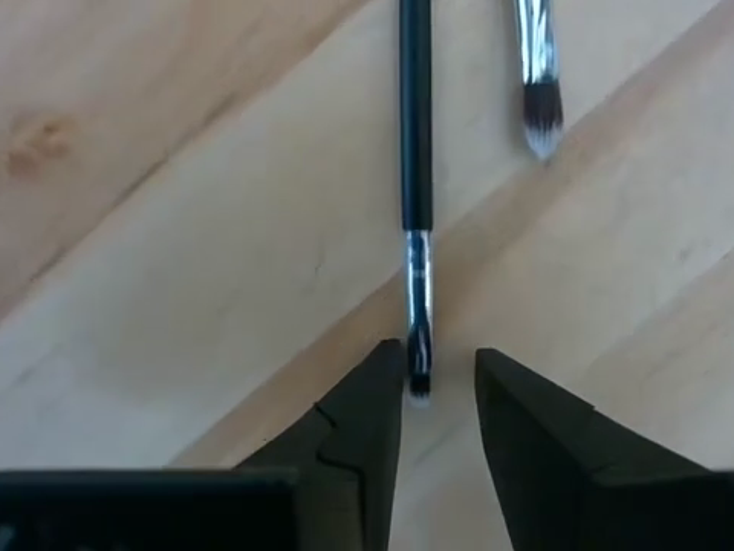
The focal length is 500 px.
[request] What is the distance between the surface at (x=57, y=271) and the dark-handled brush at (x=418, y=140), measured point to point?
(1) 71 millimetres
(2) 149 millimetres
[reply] (1) 71 millimetres
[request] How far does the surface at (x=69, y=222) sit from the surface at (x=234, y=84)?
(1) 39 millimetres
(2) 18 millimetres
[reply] (1) 39 millimetres
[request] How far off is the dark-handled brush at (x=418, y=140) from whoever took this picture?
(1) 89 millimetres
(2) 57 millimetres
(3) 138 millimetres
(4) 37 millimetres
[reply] (1) 89 millimetres
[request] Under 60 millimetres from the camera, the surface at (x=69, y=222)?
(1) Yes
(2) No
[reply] (2) No
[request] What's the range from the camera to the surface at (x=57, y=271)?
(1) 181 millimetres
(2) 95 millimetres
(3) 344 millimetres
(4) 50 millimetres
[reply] (2) 95 millimetres
